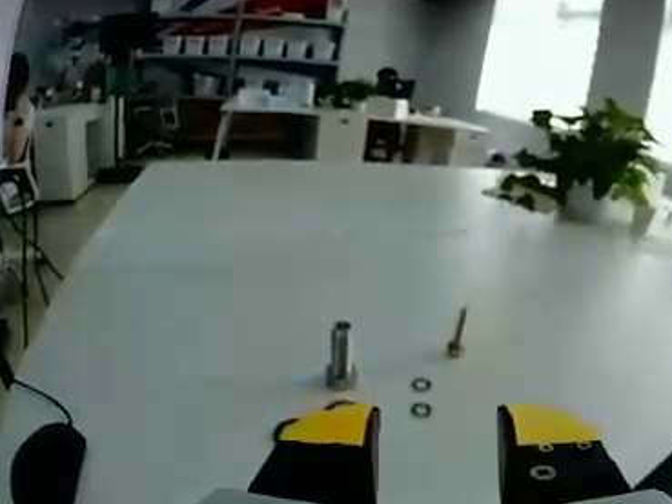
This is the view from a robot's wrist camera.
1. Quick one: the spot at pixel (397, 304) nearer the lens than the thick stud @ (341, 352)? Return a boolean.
False
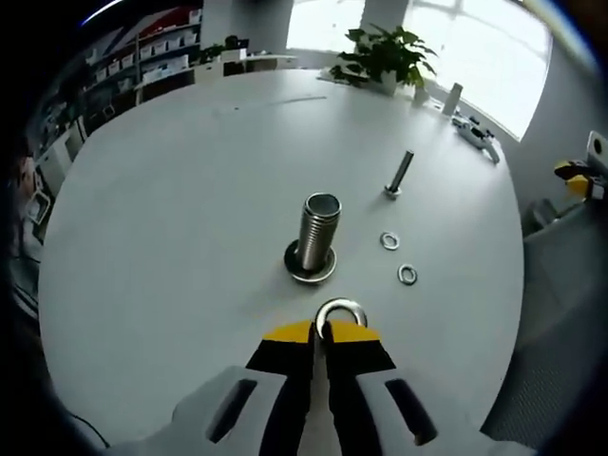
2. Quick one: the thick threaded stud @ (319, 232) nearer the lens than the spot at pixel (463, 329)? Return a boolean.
True
